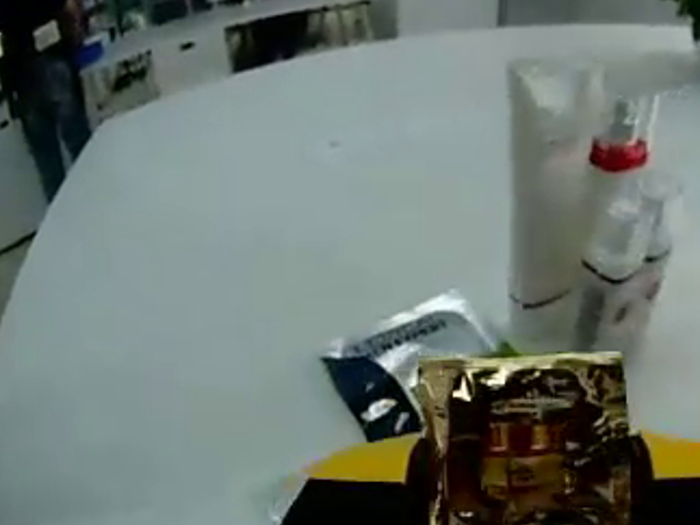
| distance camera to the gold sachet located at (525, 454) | 4.4 in |
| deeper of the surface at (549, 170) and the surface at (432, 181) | the surface at (432, 181) |
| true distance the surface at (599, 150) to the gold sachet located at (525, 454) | 7.4 in |
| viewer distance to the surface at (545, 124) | 7.9 in |
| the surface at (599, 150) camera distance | 8.9 in |
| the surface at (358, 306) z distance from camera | 13.9 in |
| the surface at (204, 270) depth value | 16.9 in |
